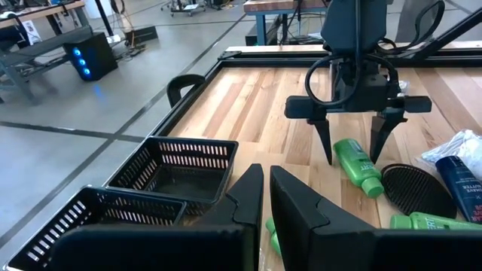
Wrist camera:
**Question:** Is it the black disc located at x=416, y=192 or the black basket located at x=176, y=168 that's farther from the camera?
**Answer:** black basket

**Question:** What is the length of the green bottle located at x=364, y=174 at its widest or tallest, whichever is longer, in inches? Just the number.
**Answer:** 3.7

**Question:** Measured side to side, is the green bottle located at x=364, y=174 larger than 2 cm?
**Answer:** Yes.

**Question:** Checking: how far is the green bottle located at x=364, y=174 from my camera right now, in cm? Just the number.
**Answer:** 32.4

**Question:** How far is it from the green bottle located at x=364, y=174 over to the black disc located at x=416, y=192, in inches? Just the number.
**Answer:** 2.6

